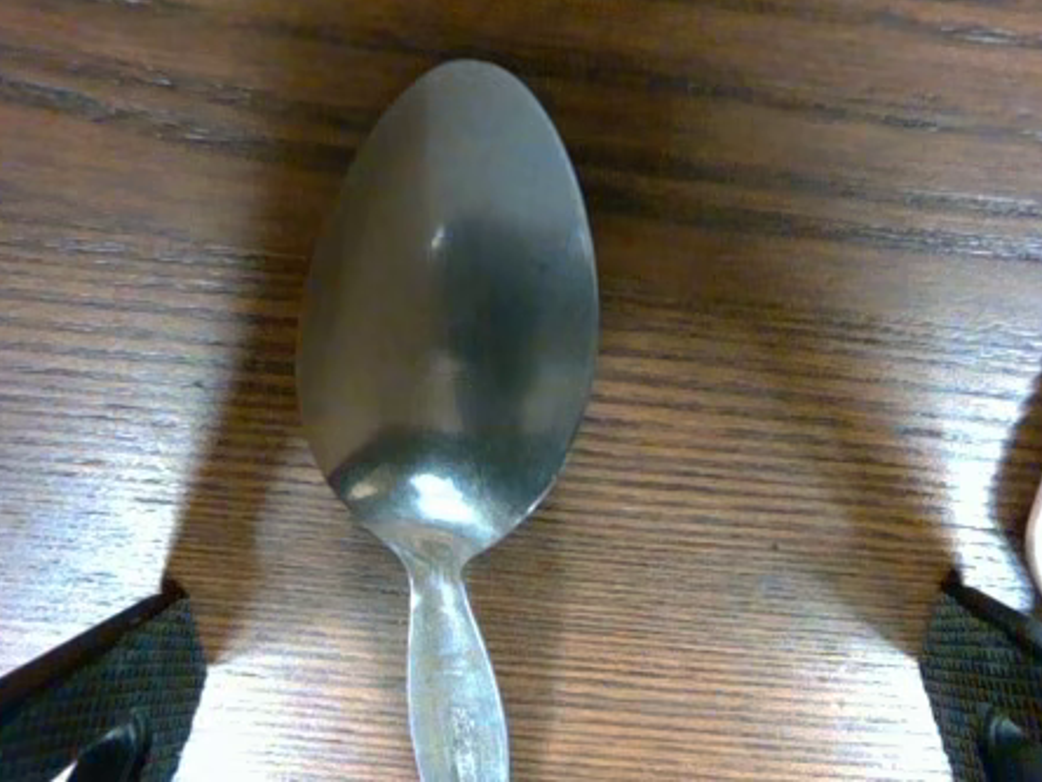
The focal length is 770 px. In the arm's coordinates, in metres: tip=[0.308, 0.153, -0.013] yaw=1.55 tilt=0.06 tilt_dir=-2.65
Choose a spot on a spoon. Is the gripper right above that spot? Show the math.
Spoon: at (449, 325)
Where the gripper would land: (560, 626)
Gap right in the picture: about -0.010 m
Gap up in the picture: about 0.045 m
Picture right, in the arm's axes = (cos(yaw), sin(yaw)) = (cos(1.55), sin(1.55)) = (0.021, 1.000)
Picture up, in the arm's axes = (-sin(yaw), cos(yaw)) = (-1.000, 0.021)
Move = gap right * picture right + gap up * picture up = -0.010 * (0.021, 1.000) + 0.045 * (-1.000, 0.021) = (-0.045, -0.009) m
New position = tip + move = (0.308, 0.153) + (-0.045, -0.009) = (0.263, 0.144) m
Length of the move = sqrt((-0.045)^2 + (-0.009)^2) = 0.046 m
Lined up (within 0.02 m)? 0.046 >= 0.02, so no
